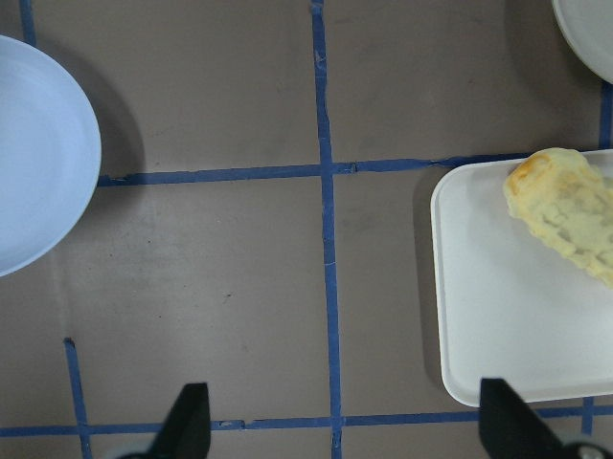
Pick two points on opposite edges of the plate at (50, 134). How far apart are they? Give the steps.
True span ≈ 15.9 cm
Edge pixels: (50, 57), (50, 249)
Apparent span = 249 - 57 = 192 px
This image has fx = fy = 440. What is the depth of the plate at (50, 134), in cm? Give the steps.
Distance from the camera = focal length · true span / apparent span = 440 · 15.9 / 192 = 36.4 cm
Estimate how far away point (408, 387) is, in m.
0.416
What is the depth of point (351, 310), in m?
0.405
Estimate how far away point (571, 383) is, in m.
0.410
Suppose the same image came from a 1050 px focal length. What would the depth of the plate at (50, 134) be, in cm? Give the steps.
Distance from the camera = focal length · true span / apparent span = 1050 · 15.9 / 192 = 87.0 cm
